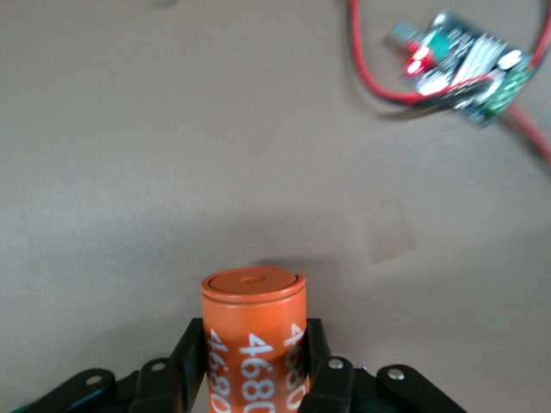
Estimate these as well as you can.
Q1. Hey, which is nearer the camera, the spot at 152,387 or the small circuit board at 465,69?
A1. The spot at 152,387.

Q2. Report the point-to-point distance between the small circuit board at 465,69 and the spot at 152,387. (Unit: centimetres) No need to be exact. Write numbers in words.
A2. Eighteen centimetres.

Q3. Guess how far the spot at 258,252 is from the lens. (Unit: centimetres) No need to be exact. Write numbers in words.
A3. Eighteen centimetres.

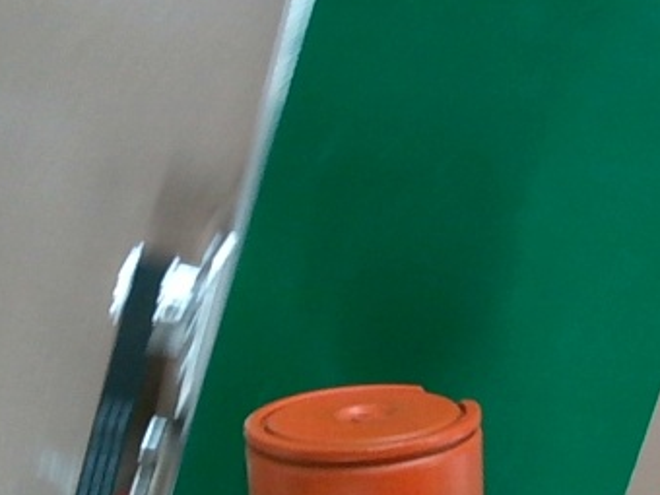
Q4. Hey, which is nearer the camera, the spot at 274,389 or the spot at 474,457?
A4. The spot at 474,457.

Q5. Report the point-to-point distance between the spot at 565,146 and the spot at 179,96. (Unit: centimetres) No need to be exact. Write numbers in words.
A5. Thirteen centimetres.

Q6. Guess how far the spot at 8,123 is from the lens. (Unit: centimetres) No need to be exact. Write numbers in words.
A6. Twenty-six centimetres.

